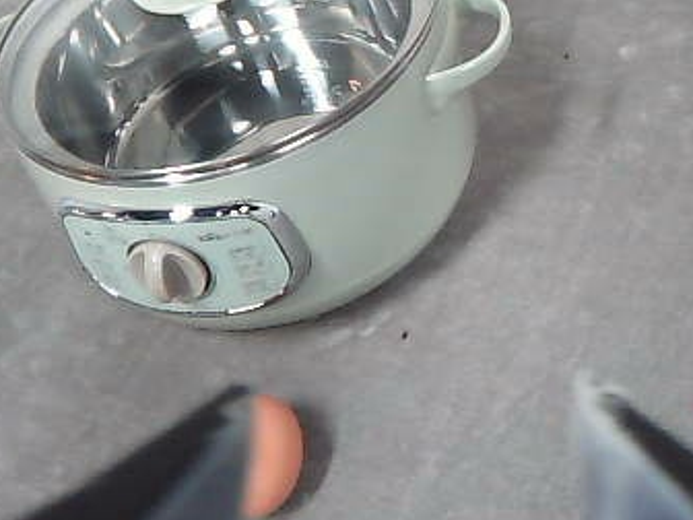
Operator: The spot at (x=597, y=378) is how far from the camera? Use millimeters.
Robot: Approx. 455 mm.
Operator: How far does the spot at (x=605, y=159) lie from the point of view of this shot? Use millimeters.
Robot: Approx. 541 mm.
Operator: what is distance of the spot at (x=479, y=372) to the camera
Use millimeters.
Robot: Approx. 475 mm.
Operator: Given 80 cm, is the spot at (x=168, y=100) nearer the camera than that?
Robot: Yes.
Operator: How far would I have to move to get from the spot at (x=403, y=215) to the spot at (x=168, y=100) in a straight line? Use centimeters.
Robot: Approx. 19.1 cm.
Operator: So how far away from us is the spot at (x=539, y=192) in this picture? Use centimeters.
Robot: Approx. 53.7 cm.
